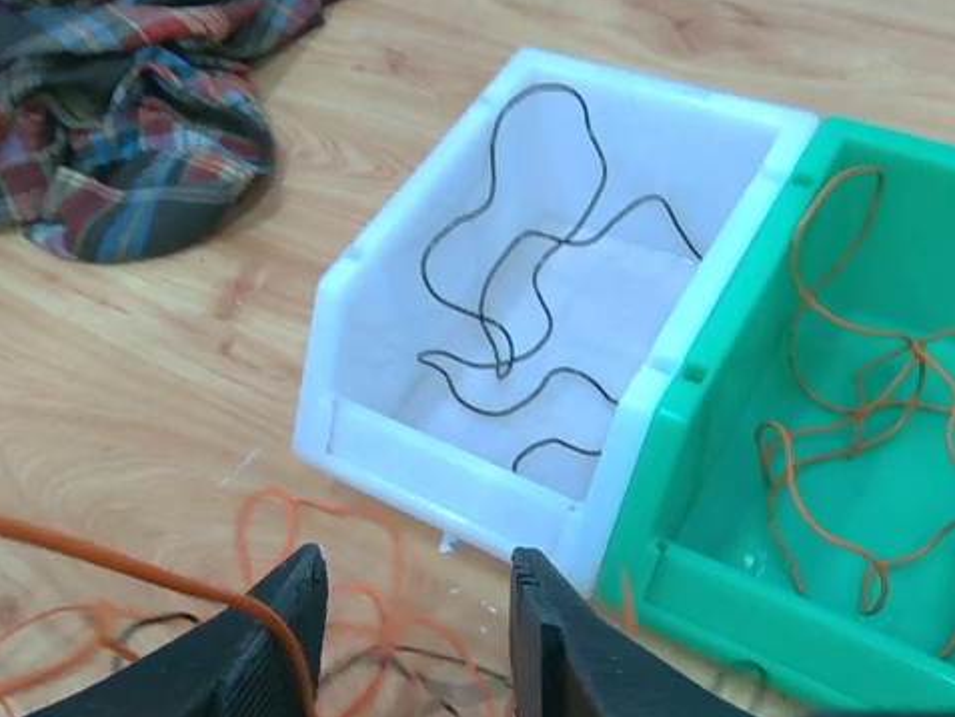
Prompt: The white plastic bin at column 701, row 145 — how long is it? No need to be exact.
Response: About 0.18 m.

